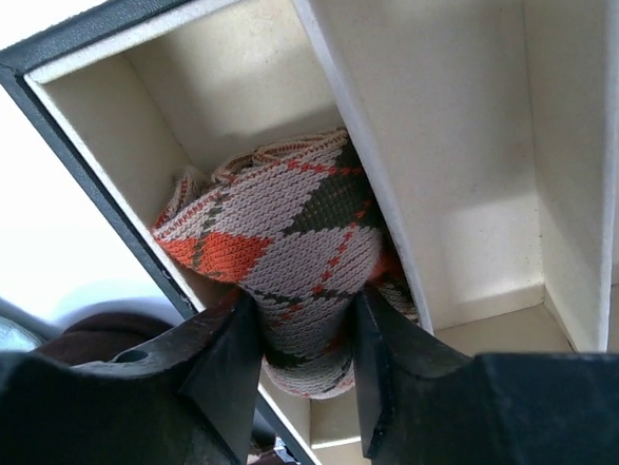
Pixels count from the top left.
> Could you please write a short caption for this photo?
A bundled, diamond-patterned knitted item sits in a compartment of a divided box, between two gripper fingers.
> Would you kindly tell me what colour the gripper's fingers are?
Black or very dark grey
> Between point column 168, row 35 and the rolled red-orange sock located at column 283, row 219, what's the distance? Roughly is fine.
67 mm
> Answer this for the image: point column 455, row 394 closer to the camera than point column 566, row 223? Return a boolean.
True
> What's the range from the camera to the rolled red-orange sock located at column 283, row 219? Roughly is fine.
107 mm
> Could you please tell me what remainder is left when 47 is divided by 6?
A remainder of 5
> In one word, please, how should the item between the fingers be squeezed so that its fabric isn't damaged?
Gently
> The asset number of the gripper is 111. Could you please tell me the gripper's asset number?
The gripper's asset number is 111.
